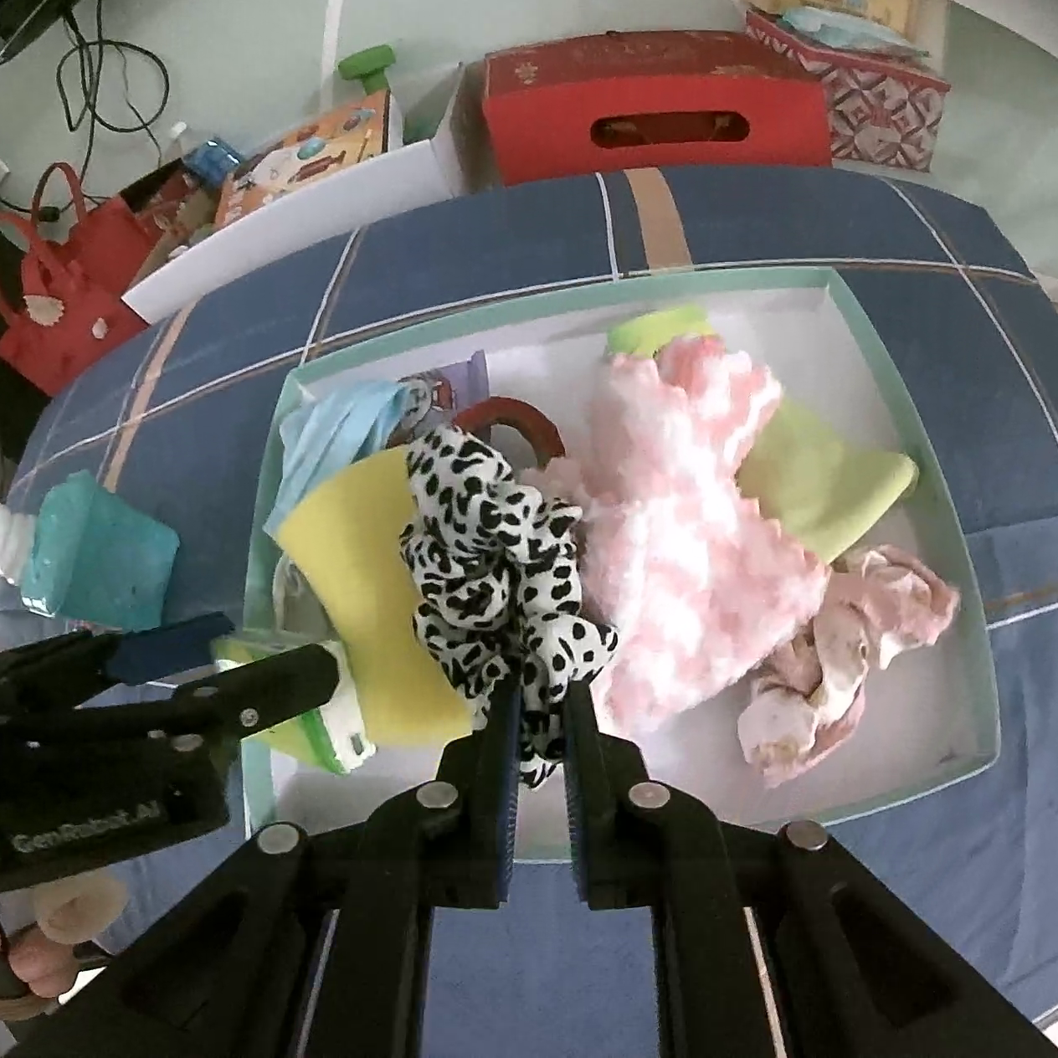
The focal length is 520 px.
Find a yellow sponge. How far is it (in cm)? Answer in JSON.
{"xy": [367, 588], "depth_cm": 16.2}
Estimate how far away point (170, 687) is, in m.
0.240
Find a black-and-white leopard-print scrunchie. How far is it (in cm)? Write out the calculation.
Pixel: (498, 549)
Edge pixels: (454, 425), (556, 767)
Apparent size = √((556 − 454)² + (767 − 425)²) = 357 px
True size ≈ 8.9 cm
Depth = focal length × true size / apparent size = 520 × 8.9 / 357 = 13.0 cm
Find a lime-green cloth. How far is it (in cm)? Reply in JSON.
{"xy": [829, 485], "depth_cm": 17.4}
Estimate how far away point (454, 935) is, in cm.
16.9
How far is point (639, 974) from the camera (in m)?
0.148
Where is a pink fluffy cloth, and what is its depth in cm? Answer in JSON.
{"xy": [690, 549], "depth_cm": 13.7}
